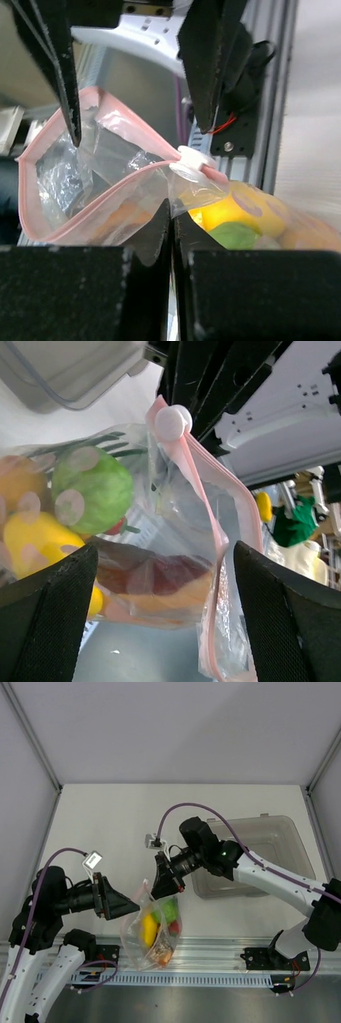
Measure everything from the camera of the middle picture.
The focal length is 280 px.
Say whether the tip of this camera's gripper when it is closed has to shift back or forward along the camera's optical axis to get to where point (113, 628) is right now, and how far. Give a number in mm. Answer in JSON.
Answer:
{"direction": "forward", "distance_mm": 292}

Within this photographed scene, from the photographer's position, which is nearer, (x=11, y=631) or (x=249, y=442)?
(x=11, y=631)

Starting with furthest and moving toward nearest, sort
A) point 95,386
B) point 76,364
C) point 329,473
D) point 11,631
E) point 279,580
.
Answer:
point 329,473
point 76,364
point 95,386
point 279,580
point 11,631

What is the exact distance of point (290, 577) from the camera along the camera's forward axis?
3.79 inches

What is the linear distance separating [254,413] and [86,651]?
48.1 centimetres

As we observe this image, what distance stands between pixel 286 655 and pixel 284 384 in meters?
0.47

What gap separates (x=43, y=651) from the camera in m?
0.09

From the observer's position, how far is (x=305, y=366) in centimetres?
65.3

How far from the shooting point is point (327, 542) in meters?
4.21

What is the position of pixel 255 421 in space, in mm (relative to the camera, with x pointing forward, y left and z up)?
(508, -156, 164)

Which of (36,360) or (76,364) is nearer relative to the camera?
(36,360)

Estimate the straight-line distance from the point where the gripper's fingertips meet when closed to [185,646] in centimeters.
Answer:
49.2

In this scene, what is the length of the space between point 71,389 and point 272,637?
484 millimetres

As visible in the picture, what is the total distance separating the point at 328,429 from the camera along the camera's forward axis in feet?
2.44

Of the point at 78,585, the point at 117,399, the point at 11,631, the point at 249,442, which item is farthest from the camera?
the point at 249,442

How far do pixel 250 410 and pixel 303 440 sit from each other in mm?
364

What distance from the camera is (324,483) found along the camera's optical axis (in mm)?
1322

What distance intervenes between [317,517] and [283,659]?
150.9cm

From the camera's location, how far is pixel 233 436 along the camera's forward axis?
0.54 metres

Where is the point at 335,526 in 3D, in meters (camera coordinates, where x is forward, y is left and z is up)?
(2.376, -1.412, -0.125)

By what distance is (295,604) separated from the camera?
0.08 metres

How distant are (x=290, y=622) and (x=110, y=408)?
519mm

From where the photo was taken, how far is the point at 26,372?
12.35 inches

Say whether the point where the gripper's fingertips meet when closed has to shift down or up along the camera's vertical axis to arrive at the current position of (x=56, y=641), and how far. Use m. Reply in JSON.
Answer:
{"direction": "down", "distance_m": 0.026}

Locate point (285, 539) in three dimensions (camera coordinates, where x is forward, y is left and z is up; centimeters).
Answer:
(148.7, -61.5, -15.1)

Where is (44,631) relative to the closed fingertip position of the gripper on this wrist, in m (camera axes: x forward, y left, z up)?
(-0.064, 0.036, -0.019)

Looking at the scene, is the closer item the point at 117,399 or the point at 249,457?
the point at 117,399
